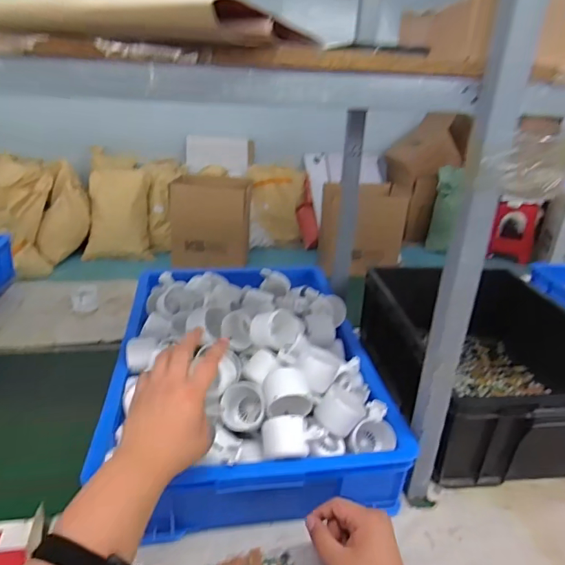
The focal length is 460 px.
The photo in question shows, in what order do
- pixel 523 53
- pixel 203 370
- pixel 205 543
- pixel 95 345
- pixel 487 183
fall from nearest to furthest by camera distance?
1. pixel 523 53
2. pixel 487 183
3. pixel 203 370
4. pixel 205 543
5. pixel 95 345

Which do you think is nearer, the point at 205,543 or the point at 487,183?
the point at 487,183

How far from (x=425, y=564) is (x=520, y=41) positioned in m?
0.593

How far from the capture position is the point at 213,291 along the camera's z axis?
2.923 ft

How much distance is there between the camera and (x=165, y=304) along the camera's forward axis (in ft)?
2.823

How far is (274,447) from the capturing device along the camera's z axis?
1.897 feet

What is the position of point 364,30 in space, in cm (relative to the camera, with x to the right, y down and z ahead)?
(14.4, -44.0, 80.2)

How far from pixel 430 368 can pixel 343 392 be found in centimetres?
15.1

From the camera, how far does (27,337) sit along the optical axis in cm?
99.0

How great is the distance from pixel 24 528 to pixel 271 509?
31.8 centimetres

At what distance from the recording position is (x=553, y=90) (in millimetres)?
462

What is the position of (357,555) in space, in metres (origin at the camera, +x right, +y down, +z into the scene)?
(0.081, 0.293, 0.491)

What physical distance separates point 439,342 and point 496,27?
0.334 m

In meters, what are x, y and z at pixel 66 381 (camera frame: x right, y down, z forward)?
(-0.468, 0.214, 0.995)

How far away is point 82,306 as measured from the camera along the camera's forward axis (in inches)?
43.52

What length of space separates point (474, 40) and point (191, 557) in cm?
66.5

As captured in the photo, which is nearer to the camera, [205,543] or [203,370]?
[203,370]

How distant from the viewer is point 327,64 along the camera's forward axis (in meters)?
0.422

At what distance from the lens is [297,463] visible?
22.61 inches

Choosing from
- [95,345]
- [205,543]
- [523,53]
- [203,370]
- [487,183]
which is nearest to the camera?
[523,53]

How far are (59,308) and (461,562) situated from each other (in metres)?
0.969

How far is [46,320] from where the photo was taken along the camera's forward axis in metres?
1.032

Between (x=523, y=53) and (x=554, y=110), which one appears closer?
(x=523, y=53)
